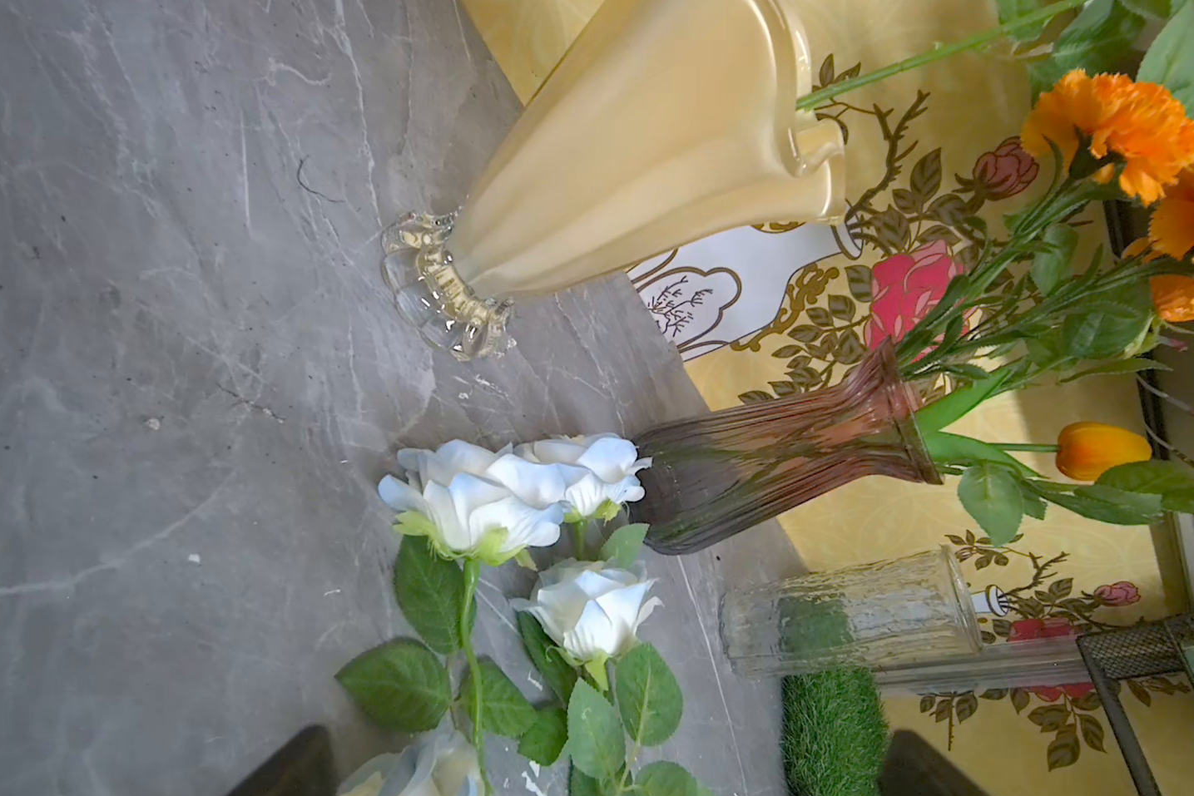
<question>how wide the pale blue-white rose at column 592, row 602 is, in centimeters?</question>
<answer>Roughly 6.1 cm.</answer>
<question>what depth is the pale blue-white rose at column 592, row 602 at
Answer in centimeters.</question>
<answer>Roughly 29.7 cm.</answer>
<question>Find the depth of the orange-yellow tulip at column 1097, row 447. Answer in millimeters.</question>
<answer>Roughly 337 mm.</answer>
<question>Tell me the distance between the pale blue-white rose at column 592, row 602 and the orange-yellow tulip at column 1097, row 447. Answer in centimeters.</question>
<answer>Roughly 31.7 cm.</answer>
